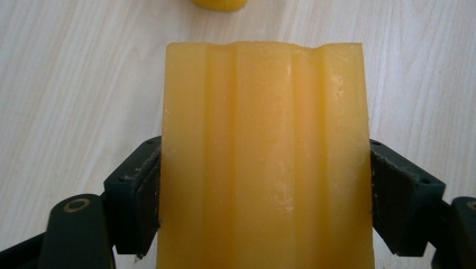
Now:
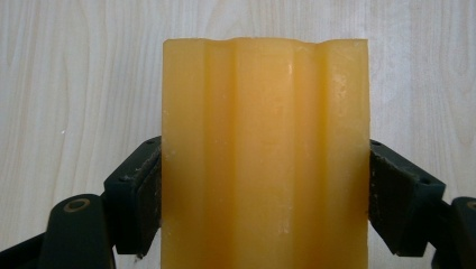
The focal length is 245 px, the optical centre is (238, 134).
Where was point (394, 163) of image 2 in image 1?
on the gripper
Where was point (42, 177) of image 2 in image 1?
out of view
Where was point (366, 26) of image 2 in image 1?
out of view
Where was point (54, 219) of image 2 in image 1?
on the gripper
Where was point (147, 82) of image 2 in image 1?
out of view
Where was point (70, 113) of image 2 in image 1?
out of view
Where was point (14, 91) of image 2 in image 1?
out of view
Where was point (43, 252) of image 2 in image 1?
on the gripper
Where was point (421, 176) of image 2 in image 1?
on the gripper
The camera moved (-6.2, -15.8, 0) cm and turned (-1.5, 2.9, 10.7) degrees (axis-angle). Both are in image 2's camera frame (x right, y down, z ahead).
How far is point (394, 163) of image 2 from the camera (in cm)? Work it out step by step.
Match in image 1: it moves with the camera, so can't triangulate
Depth by eye ≈ 7.2 cm
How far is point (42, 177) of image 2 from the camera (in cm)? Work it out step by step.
Match in image 1: out of view, so can't triangulate
Depth by eye ≈ 19.1 cm
